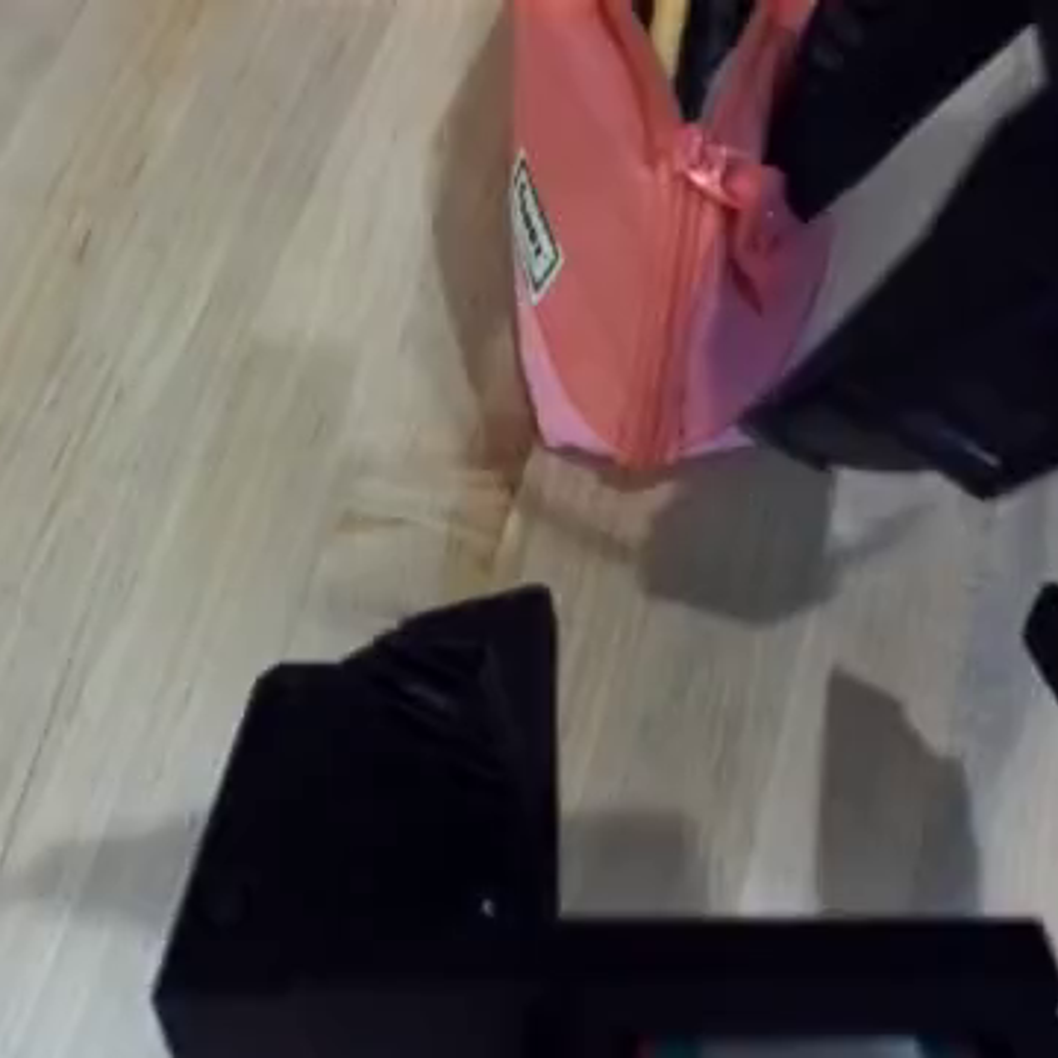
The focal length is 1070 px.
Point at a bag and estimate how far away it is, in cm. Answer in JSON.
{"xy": [668, 260], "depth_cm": 25.1}
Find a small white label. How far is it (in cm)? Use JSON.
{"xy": [539, 251], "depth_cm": 29.7}
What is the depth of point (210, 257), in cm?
32.2
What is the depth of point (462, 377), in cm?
32.0
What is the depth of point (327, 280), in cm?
32.4
